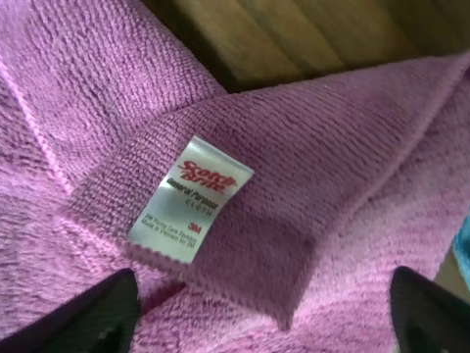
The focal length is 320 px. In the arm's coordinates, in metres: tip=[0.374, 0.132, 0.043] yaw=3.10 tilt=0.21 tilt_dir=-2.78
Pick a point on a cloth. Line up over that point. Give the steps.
Cloth: pixel (84, 97)
Where the gripper would land: (258, 291)
Gap right in the picture ≈ -0.052 m
Gap up in the picture ≈ 0.053 m
Picture right, in the arm's axes = (cos(yaw), sin(yaw)) = (cos(3.10), sin(3.10)) = (-0.999, 0.042)
Picture up, in the arm's axes = (-sin(yaw), cos(yaw)) = (-0.042, -0.999)
Move = gap right × picture right + gap up × picture up = -0.052 × (-0.999, 0.042) + 0.053 × (-0.042, -0.999) = (0.050, -0.055) m
Target = tip + move = (0.374, 0.132) + (0.050, -0.055) = (0.424, 0.077) m
Distance to move = √(0.050² + (-0.055)²) = 0.074 m
Lined up to begin with (within 0.02 m)? 0.074 ≥ 0.02, so no
